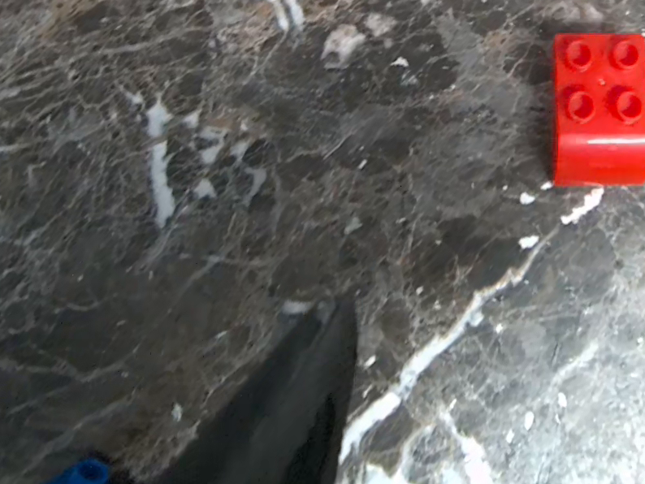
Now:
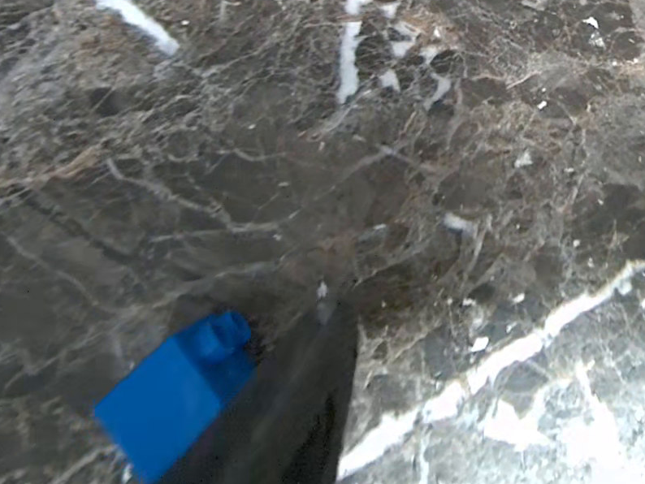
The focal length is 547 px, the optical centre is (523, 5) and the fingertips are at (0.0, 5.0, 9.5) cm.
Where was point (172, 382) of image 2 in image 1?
out of view
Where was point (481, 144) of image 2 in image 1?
[307, 223]
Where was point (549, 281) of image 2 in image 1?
[398, 335]
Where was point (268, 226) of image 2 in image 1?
[114, 367]
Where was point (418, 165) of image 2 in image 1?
[248, 263]
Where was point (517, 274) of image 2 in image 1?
[364, 339]
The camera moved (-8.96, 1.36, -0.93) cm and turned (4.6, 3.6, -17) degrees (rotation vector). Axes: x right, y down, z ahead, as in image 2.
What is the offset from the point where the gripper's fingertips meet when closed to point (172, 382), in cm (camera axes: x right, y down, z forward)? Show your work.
Same point in image 1: out of view, so can't triangulate
Estimated depth ≈ 12.4 cm
Right of the camera ≈ -8.0 cm
Down from the camera ≈ 8.0 cm
Offset = (right, down, depth) - fingertips = (-8.0, 8.0, 12.4) - (0.0, 5.0, 9.5) = (-8.0, 3.0, 2.9) cm
Between the fingers? no
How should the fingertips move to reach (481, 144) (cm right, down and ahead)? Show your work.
Same point in image 1: (307, 223)
Lens distortion: small
With the camera's turn undone = (307, 223) rotated by (-4.6, -3.6, 17) degrees = (194, 199)
Parallax in x = 194 - 481 = -287 px
Pixels from centre = 194 - 523 = -329 px
Depth = (focal length × move right - pixels from centre × move ahead) / parallax = (547 × (-8.96) - (-329) × (-0.93)) / (-287) = (-4901.12 - 305.97) / (-287) = -5207.09 / (-287) = 18.1 cm
Right of the camera ≈ -1.4 cm
Down from the camera ≈ 4.3 cm
Offset = (right, down, depth) - fingertips = (-1.4, 4.3, 18.1) - (0.0, 5.0, 9.5) = (-1.4, -0.7, 8.6) cm
Between the fingers? no
